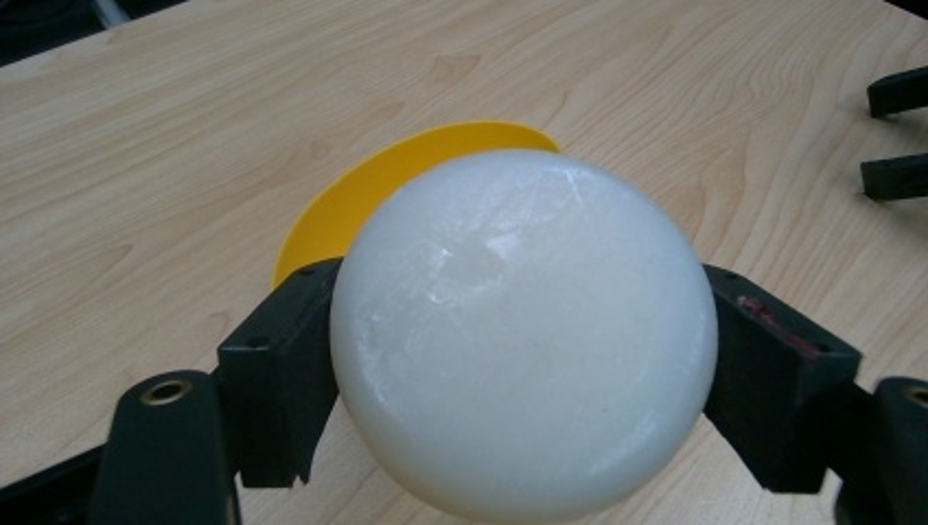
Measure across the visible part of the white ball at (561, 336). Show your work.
Actual size ≈ 6.1 cm
Edge pixels: (331, 336), (714, 336)
Size in pixels = 714 − 331 = 383 px
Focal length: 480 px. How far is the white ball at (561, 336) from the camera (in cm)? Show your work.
Distance from the camera = focal length × actual size / size in pixels = 480 × 6.1 / 383 = 7.6 cm
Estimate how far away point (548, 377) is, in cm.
6.9
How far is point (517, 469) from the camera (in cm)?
6.6
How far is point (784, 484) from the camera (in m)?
0.07
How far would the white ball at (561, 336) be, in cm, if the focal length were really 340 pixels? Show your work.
Distance from the camera = focal length × actual size / size in pixels = 340 × 6.1 / 383 = 5.4 cm
